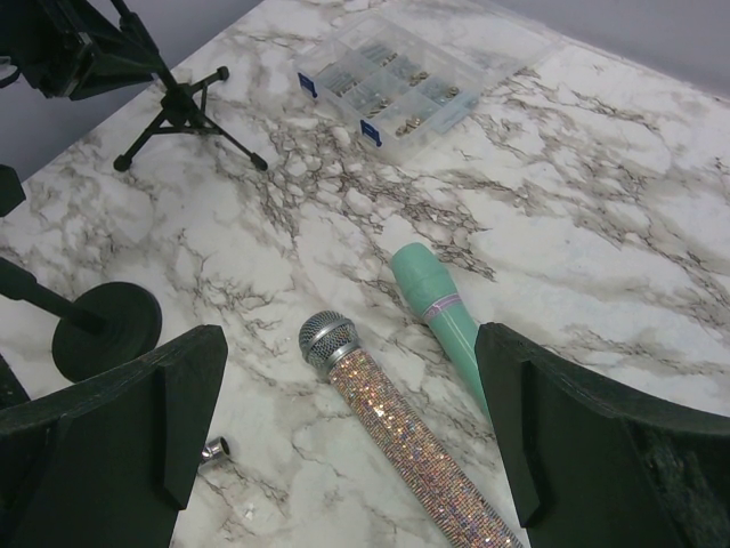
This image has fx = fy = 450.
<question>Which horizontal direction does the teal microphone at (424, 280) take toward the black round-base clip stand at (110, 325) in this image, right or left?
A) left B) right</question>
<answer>A</answer>
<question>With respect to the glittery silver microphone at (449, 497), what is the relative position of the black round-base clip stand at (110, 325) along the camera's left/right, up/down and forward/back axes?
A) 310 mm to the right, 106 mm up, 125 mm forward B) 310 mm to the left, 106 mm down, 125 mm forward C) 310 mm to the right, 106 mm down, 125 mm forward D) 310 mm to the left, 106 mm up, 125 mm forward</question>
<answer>D</answer>
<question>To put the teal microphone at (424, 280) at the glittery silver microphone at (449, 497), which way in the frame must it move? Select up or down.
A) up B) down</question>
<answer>B</answer>
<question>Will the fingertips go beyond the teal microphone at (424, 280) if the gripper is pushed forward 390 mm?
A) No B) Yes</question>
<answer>B</answer>
